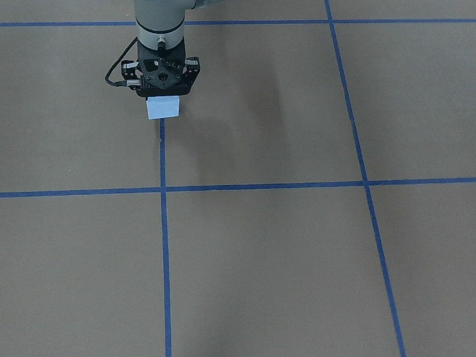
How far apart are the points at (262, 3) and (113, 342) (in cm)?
78.7
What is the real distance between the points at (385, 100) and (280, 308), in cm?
49.6
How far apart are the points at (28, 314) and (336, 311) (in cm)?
52.8
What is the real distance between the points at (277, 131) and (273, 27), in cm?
27.0
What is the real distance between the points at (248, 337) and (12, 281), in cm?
41.7
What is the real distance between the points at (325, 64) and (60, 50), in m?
0.591
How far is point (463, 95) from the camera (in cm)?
96.0
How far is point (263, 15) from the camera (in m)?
1.018
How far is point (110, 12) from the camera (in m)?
1.006
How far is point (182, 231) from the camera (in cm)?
80.4
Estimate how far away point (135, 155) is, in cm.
85.8
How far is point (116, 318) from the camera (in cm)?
73.6
